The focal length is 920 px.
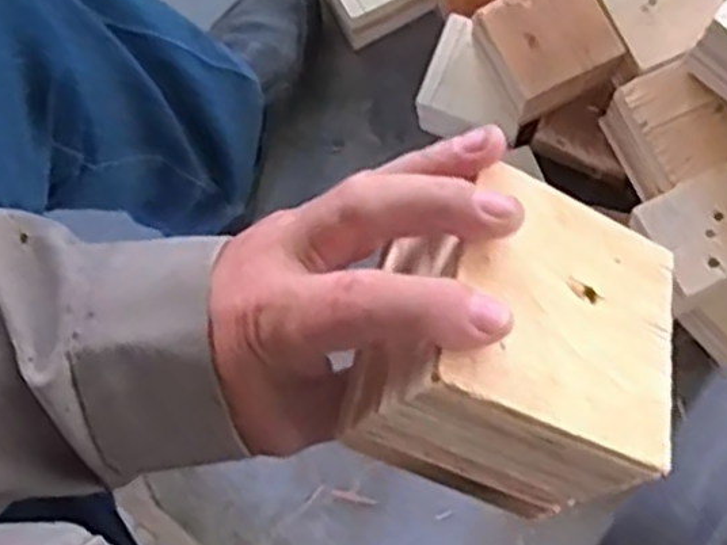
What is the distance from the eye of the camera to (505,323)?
0.939 ft

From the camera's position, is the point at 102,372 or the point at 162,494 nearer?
the point at 102,372

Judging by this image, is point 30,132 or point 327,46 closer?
point 30,132

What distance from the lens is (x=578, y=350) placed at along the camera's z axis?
0.31m

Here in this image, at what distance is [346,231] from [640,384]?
4.54 inches

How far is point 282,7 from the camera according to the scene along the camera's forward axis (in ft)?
2.82

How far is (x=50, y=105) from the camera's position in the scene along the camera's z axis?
49.6 cm

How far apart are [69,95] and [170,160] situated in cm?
16.3

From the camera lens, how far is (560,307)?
0.32m

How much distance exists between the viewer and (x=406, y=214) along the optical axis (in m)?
0.30

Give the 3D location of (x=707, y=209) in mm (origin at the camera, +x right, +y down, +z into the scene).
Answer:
(258, -48, 676)

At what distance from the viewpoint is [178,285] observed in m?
0.33

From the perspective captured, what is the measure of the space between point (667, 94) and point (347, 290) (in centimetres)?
48.6

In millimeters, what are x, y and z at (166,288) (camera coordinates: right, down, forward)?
(-69, 5, 331)

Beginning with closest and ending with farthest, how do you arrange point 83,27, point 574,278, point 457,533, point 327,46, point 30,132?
1. point 574,278
2. point 30,132
3. point 83,27
4. point 457,533
5. point 327,46

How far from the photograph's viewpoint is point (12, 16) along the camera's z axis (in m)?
0.46

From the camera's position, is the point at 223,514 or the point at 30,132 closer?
the point at 30,132

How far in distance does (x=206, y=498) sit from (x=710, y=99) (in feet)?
1.86

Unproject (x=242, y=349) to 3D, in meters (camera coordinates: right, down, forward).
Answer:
(-0.041, 0.026, 0.321)

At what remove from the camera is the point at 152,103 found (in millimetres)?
641

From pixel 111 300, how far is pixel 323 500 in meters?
0.52

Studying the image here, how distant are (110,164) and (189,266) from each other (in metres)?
0.29

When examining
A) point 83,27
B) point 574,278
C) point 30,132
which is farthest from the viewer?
point 83,27
